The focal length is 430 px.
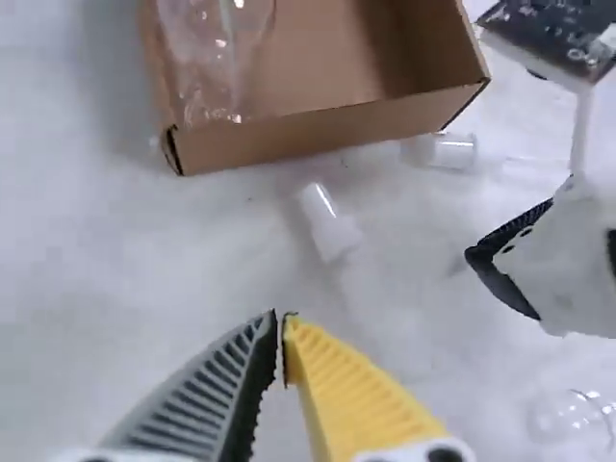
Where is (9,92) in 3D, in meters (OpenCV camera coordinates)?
(-0.155, -0.072, 0.224)

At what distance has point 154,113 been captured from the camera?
23.4 cm

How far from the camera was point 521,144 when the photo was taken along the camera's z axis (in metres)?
0.269

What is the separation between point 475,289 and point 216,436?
19.4 centimetres

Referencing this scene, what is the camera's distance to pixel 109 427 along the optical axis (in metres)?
0.194

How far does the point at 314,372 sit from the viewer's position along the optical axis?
105mm

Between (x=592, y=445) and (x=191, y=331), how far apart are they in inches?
8.65

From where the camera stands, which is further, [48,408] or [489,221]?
[489,221]

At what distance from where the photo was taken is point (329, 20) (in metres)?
0.268

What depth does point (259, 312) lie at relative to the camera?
0.217 m

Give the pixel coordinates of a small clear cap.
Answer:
[438,152]

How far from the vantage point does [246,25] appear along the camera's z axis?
0.845 feet

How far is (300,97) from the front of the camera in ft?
0.823

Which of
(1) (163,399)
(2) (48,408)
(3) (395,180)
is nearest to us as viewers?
(1) (163,399)

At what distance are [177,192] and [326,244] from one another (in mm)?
82

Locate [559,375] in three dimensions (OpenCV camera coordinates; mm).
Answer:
(137, 78, 238)

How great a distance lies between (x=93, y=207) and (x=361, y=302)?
0.143m
